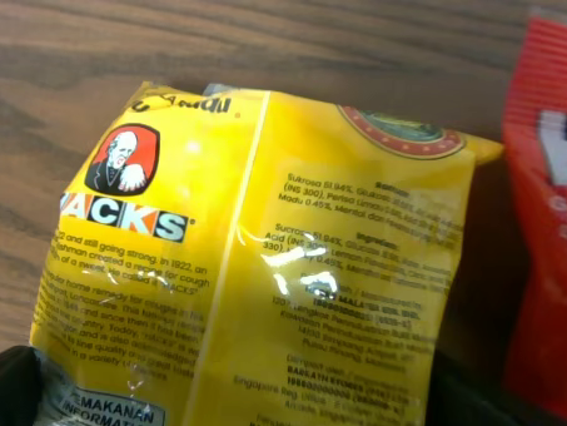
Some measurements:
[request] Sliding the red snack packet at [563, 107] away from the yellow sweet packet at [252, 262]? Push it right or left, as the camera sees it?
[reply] right
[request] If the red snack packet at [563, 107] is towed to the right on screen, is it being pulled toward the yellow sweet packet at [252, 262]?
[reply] no
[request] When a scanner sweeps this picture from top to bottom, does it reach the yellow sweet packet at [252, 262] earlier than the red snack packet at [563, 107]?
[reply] no
